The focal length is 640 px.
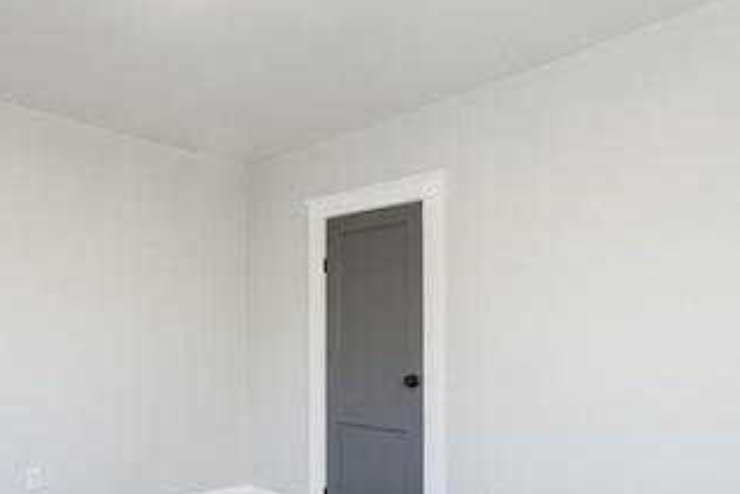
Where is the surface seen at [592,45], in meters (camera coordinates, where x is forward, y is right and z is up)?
(3.09, 0.90, 0.82)

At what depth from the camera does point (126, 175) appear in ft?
12.5

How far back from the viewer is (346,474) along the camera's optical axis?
3699mm

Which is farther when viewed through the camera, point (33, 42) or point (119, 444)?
point (119, 444)

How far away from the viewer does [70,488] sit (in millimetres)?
3239

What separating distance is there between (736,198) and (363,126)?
6.21 feet

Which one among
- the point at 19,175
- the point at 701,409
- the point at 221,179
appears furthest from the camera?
the point at 221,179

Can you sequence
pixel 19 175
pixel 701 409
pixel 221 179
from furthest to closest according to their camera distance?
pixel 221 179 > pixel 19 175 > pixel 701 409

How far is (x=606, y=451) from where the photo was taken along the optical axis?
282 cm

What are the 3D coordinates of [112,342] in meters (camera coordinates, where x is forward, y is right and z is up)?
(3.59, -1.55, -0.57)

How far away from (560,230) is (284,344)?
189cm

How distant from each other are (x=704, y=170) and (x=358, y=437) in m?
2.11

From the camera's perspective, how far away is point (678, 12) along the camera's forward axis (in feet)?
9.44

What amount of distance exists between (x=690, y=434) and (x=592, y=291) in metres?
0.68

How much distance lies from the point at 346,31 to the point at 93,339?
7.11 feet

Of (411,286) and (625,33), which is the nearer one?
(625,33)

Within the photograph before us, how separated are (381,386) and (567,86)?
1.72m

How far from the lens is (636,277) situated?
286 centimetres

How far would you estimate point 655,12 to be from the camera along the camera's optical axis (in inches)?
113

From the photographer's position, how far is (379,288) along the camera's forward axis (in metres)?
3.68

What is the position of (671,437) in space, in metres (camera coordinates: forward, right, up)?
(2.68, 1.16, -0.77)

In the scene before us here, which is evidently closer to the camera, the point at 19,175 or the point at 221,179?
the point at 19,175

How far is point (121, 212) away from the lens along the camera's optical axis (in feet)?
12.3
